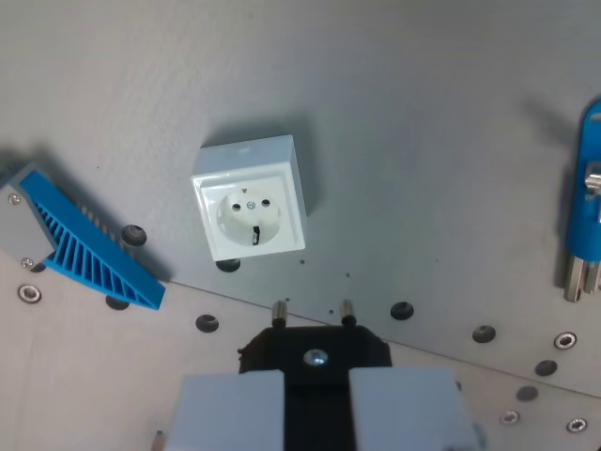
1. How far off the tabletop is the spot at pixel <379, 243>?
0.0 cm
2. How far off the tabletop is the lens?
35.7 cm
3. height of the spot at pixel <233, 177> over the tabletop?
4.6 cm
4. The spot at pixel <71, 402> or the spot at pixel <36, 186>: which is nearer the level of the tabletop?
the spot at pixel <71, 402>
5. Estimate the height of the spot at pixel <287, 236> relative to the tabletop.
5.1 cm
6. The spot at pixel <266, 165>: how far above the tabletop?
4.4 cm
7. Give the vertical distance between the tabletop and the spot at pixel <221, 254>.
4.7 cm
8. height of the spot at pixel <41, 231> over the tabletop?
3.8 cm
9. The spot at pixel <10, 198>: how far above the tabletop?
3.7 cm
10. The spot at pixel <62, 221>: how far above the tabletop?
3.0 cm
